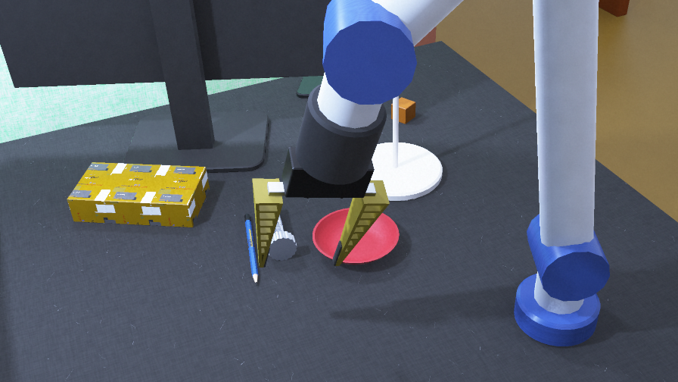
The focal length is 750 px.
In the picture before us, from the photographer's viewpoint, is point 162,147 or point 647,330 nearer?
point 647,330

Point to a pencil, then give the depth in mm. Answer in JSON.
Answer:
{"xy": [251, 248], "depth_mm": 995}

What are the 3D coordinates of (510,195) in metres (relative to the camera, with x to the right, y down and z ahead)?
(0.246, 0.006, 1.080)

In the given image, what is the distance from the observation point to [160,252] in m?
1.007

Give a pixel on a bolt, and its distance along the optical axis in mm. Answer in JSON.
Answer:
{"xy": [282, 243], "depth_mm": 968}

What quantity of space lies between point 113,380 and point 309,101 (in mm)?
407

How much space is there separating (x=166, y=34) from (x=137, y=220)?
268 millimetres

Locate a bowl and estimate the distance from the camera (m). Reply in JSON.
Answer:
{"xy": [367, 246], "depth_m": 0.995}

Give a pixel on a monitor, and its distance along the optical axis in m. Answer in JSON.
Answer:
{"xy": [171, 57], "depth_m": 1.095}

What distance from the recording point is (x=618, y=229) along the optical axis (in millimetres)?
1011

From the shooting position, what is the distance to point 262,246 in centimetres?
78.1

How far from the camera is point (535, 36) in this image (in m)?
0.669

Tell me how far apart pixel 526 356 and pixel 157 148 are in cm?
66.1

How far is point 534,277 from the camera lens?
0.891m

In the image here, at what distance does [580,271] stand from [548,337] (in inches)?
3.80

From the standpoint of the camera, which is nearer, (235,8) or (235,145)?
(235,8)

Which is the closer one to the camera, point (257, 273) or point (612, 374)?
point (612, 374)

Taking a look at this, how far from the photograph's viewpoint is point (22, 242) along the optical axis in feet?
3.390

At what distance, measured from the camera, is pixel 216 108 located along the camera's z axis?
1310 millimetres

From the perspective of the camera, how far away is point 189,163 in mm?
1158

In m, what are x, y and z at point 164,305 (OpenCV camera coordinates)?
(-0.214, 0.141, 0.925)
